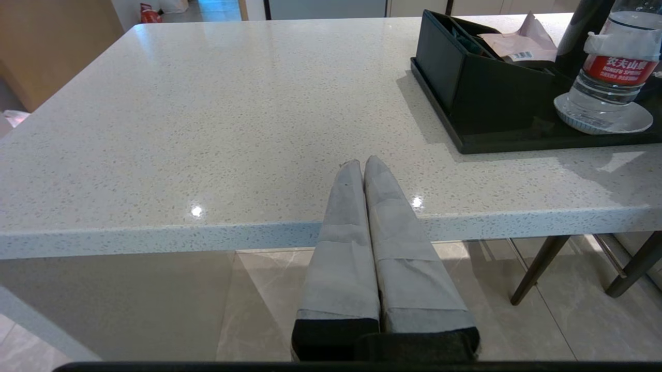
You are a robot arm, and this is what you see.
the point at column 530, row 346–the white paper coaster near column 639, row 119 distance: 95 centimeters.
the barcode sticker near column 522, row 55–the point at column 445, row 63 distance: 9 centimeters.
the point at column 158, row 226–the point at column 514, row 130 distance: 42 centimeters.
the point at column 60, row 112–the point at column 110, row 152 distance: 15 centimeters.
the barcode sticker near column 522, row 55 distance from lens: 41 centimeters.
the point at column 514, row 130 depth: 42 centimeters.
